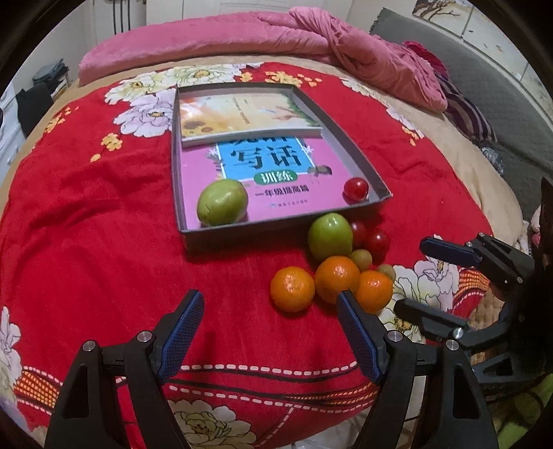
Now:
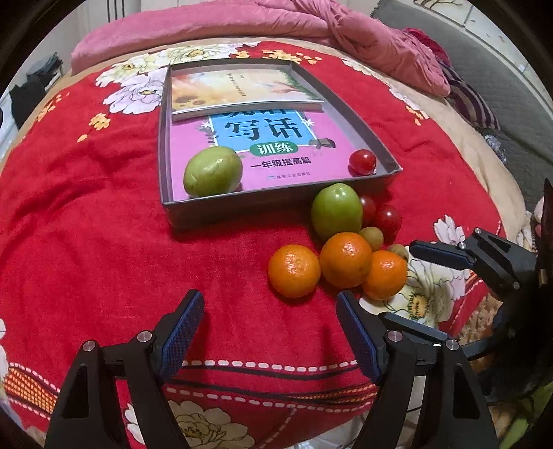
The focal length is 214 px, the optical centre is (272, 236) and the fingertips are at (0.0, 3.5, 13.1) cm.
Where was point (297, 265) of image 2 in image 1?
[294, 284]
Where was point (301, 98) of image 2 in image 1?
[301, 125]
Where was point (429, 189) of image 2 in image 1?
[421, 210]
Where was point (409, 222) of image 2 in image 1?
[398, 243]
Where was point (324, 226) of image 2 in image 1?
[319, 250]
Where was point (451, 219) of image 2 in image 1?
[440, 237]
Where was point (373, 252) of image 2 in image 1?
[361, 273]
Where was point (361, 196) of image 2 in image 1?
[352, 223]
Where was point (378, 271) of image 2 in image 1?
[365, 289]
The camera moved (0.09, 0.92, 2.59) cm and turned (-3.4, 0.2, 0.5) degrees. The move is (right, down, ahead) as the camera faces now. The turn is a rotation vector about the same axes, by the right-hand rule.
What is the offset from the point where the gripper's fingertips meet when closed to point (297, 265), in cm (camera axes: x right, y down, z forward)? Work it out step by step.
In image 1: (294, 284)
Lens distortion: small
With the camera's turn undone = (294, 284) rotated by (3.4, -0.2, -0.5) degrees = (293, 271)
Shift in y = 271 - 265 = 6 px, too small to triangulate
Depth ~ 14.2 cm
Right of the camera = (x - centre x) * depth / focal length = (297 - 272) * 14.2 / 214 = 1.7 cm
Down from the camera = (y - centre y) * depth / focal length = (265 - 236) * 14.2 / 214 = 1.9 cm
From the fingertips = (right, down, depth) - fingertips = (1.7, 1.9, 14.2) - (0.0, 3.5, 13.1) = (1.7, -1.6, 1.1) cm
Is that point where the fingertips would close? maybe
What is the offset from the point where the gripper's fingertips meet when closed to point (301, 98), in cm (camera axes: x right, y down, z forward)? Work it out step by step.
In image 1: (301, 125)
Lens distortion: too large to triangulate
Depth ~ 25.1 cm
Right of the camera ~ 4.1 cm
Down from the camera ~ -19.2 cm
From the fingertips = (right, down, depth) - fingertips = (4.1, -19.2, 25.1) - (0.0, 3.5, 13.1) = (4.1, -22.7, 12.0) cm
Is that point where the fingertips would close? no
